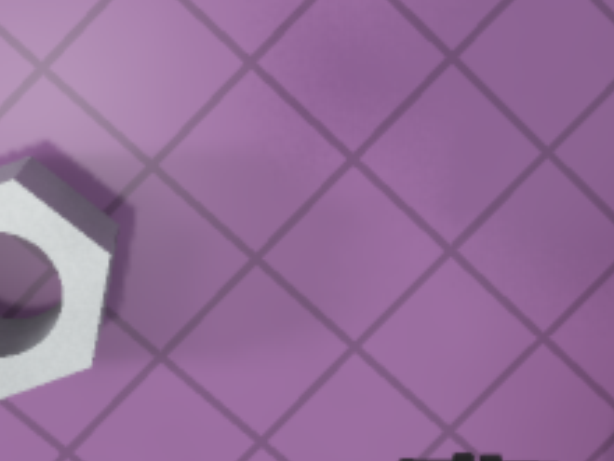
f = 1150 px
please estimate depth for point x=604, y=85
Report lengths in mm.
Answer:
~195 millimeters
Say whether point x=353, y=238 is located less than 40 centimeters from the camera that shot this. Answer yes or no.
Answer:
Yes
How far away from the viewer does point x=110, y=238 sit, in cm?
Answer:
~18.5 centimeters
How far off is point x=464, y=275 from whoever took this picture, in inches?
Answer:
~8.0 inches
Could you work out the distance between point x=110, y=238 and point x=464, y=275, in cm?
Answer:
~6.2 centimeters
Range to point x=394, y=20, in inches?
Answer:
~7.5 inches
